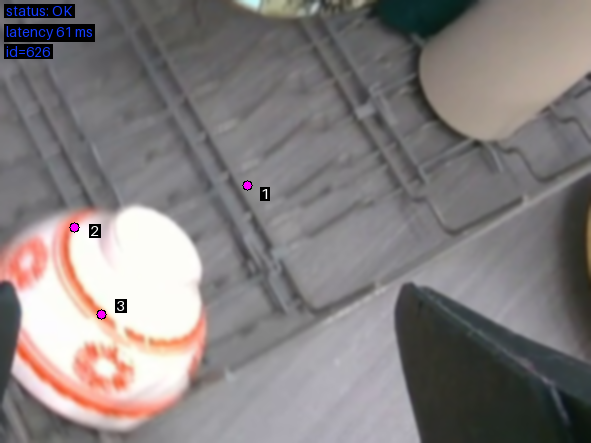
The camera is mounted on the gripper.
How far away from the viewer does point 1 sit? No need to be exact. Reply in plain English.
From the viewpoint of this photo, point 1 is 41 centimeters away.
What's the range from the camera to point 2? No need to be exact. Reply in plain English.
The camera is separated from point 2 by 28 centimeters.
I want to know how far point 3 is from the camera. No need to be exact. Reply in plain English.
The camera is separated from point 3 by 27 centimeters.
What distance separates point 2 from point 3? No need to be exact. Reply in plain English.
The distance from point 2 to point 3 is 4 centimeters.
